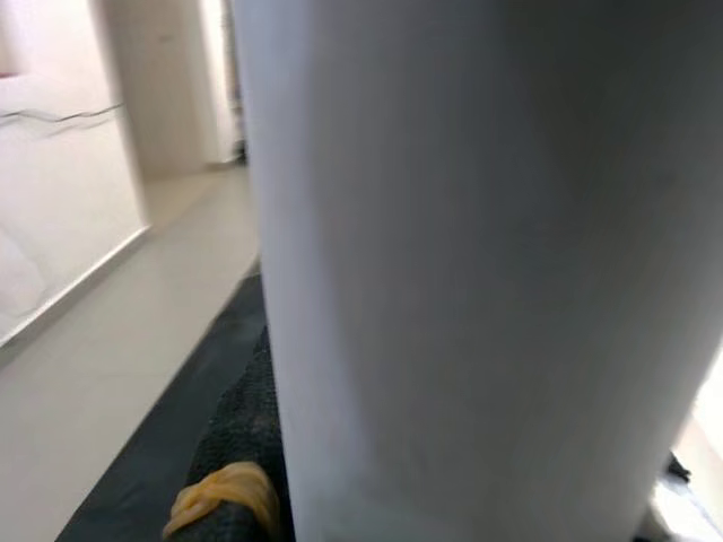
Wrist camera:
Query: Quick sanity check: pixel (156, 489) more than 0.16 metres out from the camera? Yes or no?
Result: yes
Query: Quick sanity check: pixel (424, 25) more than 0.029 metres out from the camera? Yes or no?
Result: yes
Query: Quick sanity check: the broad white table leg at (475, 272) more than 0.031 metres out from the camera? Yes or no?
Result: yes
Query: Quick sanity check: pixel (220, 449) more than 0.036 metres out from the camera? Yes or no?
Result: yes
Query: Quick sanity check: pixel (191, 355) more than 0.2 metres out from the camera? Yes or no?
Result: yes
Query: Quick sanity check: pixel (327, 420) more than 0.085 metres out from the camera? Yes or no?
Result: no
